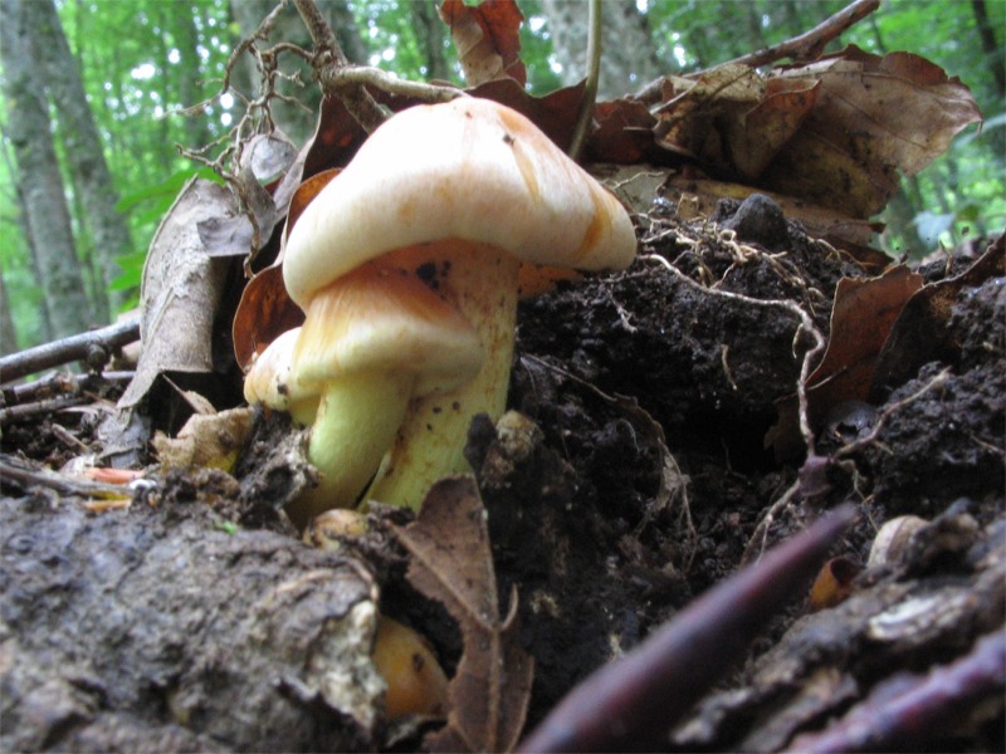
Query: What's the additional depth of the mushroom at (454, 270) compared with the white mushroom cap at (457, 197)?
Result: About 1.0 inches further away.
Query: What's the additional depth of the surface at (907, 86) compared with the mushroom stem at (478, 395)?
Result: About 3.1 inches further away.
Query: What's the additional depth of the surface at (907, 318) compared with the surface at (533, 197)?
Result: About 1.4 inches further away.
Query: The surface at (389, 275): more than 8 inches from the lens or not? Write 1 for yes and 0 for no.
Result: 0
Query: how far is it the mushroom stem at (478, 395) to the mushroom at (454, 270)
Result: roughly 0.8 inches
